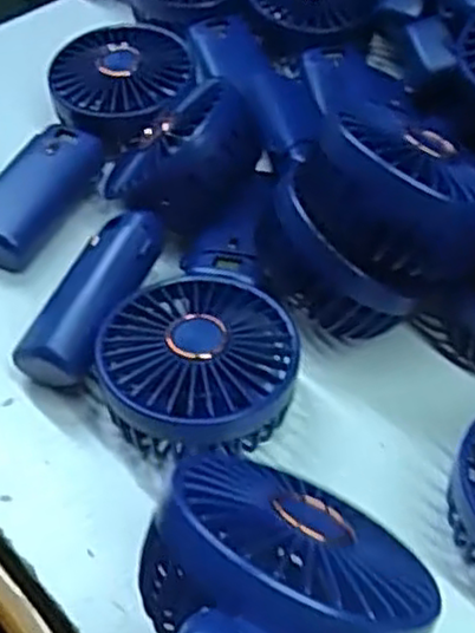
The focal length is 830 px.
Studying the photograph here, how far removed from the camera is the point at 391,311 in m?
0.370

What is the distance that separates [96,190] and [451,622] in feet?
0.960

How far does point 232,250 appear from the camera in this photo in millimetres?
403

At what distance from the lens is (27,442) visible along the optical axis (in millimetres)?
371

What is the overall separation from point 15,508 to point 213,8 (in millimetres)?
356

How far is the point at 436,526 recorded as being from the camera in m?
0.345

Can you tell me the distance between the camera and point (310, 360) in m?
0.397

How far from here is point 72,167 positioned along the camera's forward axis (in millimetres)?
459

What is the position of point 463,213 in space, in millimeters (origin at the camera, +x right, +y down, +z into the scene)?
(87, -40, 322)

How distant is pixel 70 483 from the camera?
35.8cm

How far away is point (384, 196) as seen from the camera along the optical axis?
0.325 metres

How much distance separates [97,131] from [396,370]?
22.0 cm

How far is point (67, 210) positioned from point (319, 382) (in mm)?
174

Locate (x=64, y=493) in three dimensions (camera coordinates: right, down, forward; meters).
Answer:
(-0.075, 0.077, 0.355)

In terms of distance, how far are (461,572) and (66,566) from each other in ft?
0.523

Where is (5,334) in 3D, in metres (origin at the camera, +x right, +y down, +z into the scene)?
(-0.116, 0.009, 0.409)

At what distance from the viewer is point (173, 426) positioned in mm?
327

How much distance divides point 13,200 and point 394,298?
0.210 meters
